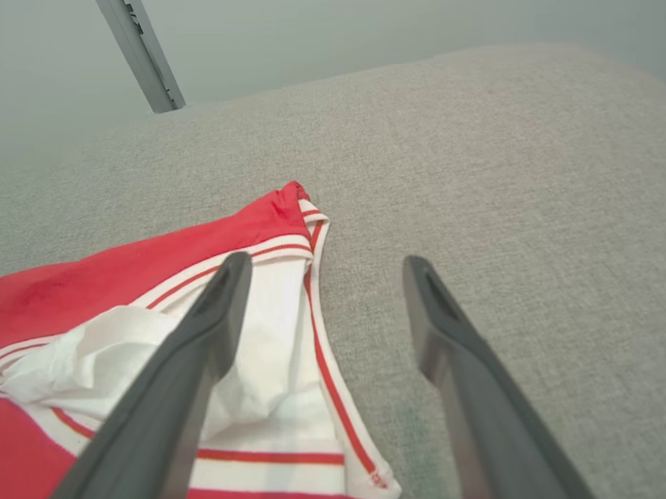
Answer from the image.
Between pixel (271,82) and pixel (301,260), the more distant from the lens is pixel (271,82).
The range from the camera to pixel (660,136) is 25.0 centimetres.
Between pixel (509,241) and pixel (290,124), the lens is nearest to pixel (509,241).
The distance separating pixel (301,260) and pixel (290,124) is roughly 18.0 centimetres.
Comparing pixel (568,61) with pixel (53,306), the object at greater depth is pixel (568,61).
